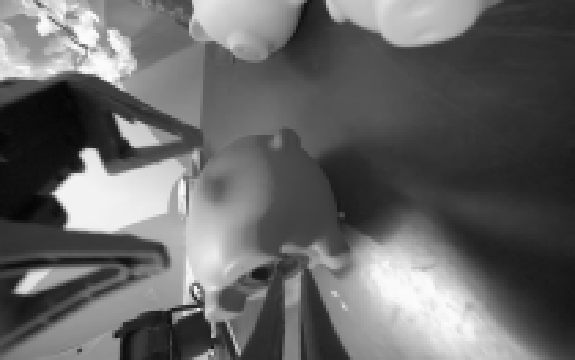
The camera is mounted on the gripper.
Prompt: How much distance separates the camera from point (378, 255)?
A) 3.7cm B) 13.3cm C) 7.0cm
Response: B) 13.3cm

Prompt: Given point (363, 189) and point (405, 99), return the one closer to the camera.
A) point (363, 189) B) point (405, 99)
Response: B) point (405, 99)

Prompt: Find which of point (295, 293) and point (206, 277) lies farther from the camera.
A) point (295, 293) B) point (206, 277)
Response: A) point (295, 293)

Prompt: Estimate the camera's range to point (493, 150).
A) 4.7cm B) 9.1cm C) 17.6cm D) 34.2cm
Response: B) 9.1cm

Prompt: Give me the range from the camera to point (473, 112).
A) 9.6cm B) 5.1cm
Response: A) 9.6cm

